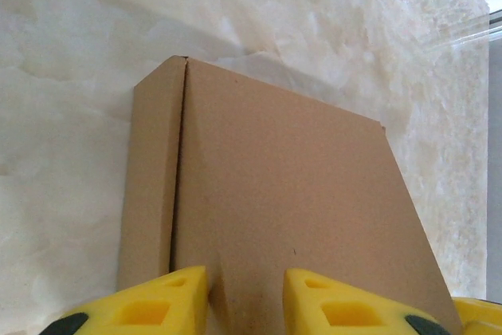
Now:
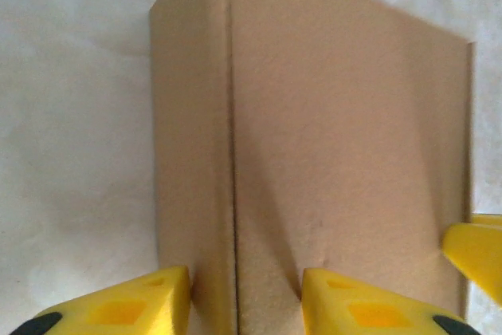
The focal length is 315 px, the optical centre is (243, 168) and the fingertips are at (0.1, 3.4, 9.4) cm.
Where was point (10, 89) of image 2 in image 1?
[42, 143]
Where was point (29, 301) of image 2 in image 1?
[31, 301]
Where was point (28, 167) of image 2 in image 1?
[46, 199]
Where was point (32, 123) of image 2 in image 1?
[53, 167]
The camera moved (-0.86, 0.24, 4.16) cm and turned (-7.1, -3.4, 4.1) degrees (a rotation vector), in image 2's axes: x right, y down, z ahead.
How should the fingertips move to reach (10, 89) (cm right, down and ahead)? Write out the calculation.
In image 1: (42, 143)
Lens distortion: small
Corrected for the turn = (42, 143) rotated by (7.1, 3.4, -4.1) degrees = (62, 118)
Shift in x = 62 − 10 = 52 px
Pixels from centre = 62 − 243 = -181 px
Depth = (focal length × move right − pixels from centre × move ahead) / shift = (315 × (-0.86) − (-181) × 4.16) / 52 = (-270.9 − (-752.96)) / 52 = 482.06 / 52 = 9.3 cm
Right of the camera ≈ -7.0 cm
Down from the camera ≈ -2.4 cm
Offset = (right, down, depth) − fingertips = (-7.0, -2.4, 9.3) − (0.1, 3.4, 9.4) = (-7.1, -5.8, -0.1) cm
Would the fingertips close on that exact spot? no
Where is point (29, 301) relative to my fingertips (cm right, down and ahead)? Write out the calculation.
In image 1: (31, 301)
Lens distortion: small
Corrected for the turn = (31, 301) rotated by (7.1, 3.4, -4.1) degrees = (73, 266)
Shift in x = 73 − 29 = 44 px
Pixels from centre = 73 − 243 = -170 px
Depth = (focal length × move right − pixels from centre × move ahead) / shift = (315 × (-0.86) − (-170) × 4.16) / 44 = (-270.9 − (-707.2)) / 44 = 436.3 / 44 = 9.9 cm
Right of the camera ≈ -6.9 cm
Down from the camera ≈ 4.2 cm
Offset = (right, down, depth) − fingertips = (-6.9, 4.2, 9.9) − (0.1, 3.4, 9.4) = (-7.0, 0.8, 0.5) cm
Would the fingertips close on that exact spot? no
